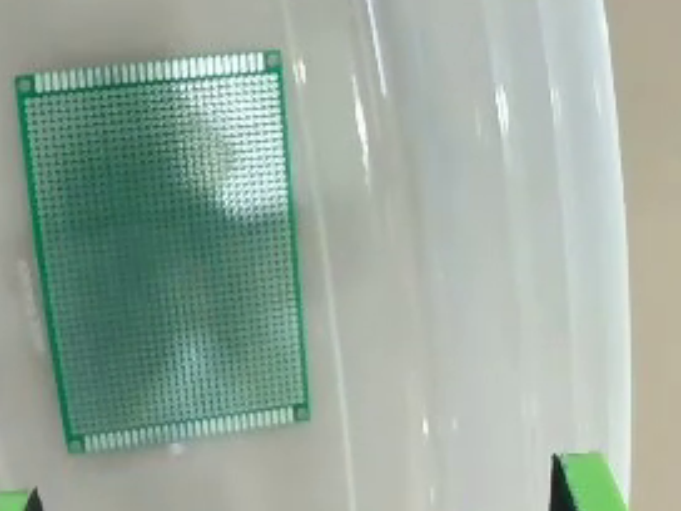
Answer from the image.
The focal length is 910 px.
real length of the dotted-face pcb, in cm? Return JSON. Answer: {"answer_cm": 12.1}
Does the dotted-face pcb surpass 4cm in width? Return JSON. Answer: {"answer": true}
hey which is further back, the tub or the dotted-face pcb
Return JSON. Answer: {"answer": "dotted-face pcb"}
